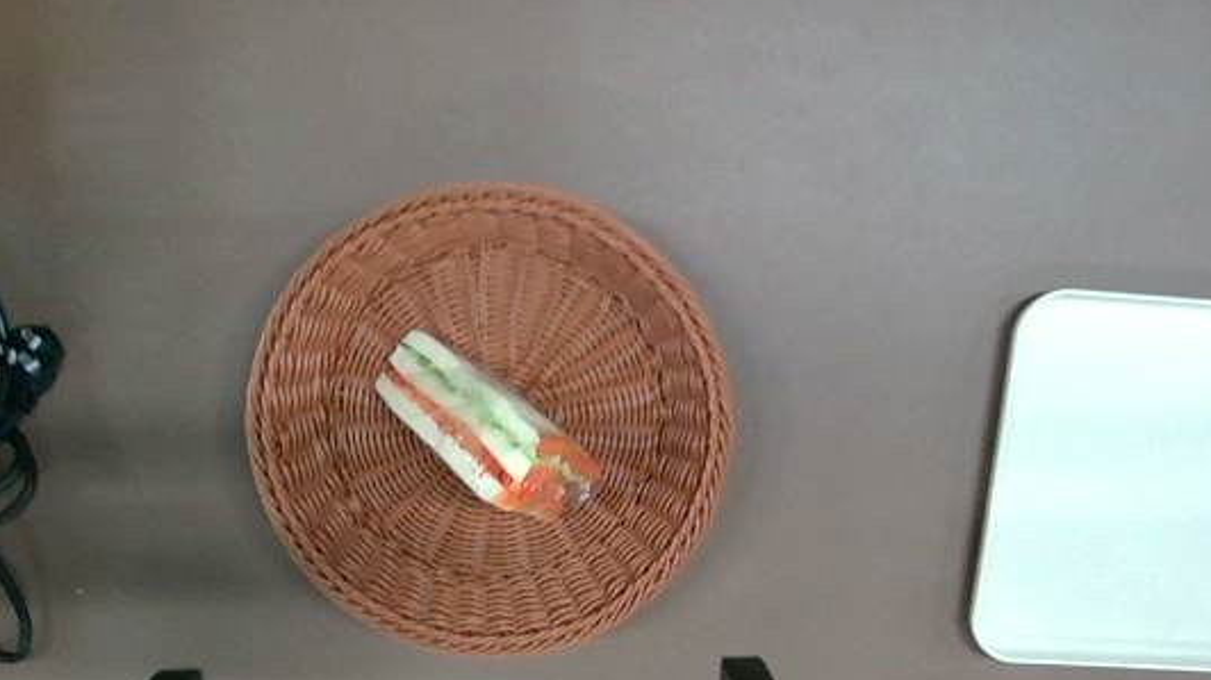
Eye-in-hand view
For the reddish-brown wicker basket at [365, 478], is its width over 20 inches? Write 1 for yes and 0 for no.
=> 0
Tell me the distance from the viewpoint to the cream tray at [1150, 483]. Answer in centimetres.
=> Approximately 61.2 centimetres.
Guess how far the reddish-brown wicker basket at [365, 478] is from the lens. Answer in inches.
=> Approximately 22.8 inches.
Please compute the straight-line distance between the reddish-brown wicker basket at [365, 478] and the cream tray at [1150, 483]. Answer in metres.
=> Approximately 0.540 metres.
